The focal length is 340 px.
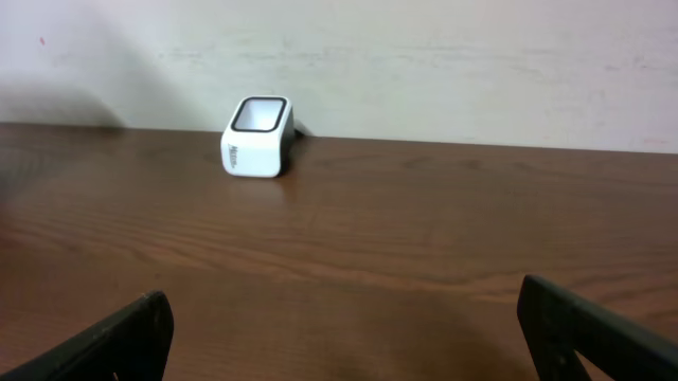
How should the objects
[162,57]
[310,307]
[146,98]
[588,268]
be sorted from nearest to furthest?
1. [310,307]
2. [588,268]
3. [162,57]
4. [146,98]

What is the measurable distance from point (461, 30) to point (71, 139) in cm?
71.7

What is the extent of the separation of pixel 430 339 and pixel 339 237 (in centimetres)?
14.6

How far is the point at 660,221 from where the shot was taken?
1.266 feet

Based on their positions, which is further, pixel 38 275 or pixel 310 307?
pixel 38 275

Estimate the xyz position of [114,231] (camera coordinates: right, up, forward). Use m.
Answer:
(-0.259, -0.050, 0.400)

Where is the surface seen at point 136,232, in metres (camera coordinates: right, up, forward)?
(-0.232, -0.050, 0.398)

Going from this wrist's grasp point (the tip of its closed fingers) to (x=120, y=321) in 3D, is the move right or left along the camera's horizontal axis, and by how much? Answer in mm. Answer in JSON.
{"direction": "left", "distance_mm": 47}

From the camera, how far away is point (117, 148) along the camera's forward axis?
0.61 metres

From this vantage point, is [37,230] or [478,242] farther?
[37,230]

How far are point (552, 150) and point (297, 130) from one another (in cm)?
42.8

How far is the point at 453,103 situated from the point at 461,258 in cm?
29.6

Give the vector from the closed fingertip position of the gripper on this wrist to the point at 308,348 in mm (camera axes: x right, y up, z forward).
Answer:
(-21, -89, 170)

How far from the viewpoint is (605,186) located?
45.1 cm

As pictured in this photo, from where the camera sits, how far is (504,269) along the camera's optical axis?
33.0cm

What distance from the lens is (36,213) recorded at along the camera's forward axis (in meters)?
0.44

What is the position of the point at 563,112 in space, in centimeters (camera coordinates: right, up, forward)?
(34.9, 11.7, 52.4)

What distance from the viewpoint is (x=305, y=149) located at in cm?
57.6

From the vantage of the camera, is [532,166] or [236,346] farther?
[532,166]

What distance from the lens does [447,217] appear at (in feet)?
1.32

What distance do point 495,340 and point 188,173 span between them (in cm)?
45.5

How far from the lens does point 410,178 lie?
48.5 centimetres

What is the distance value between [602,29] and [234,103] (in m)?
0.57

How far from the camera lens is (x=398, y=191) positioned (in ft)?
1.50

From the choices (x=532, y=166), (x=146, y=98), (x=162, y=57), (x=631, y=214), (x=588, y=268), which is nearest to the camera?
(x=588, y=268)

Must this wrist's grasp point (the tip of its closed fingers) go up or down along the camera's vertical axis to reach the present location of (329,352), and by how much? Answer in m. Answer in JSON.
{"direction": "down", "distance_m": 0.090}

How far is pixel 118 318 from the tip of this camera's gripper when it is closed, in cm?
5.2
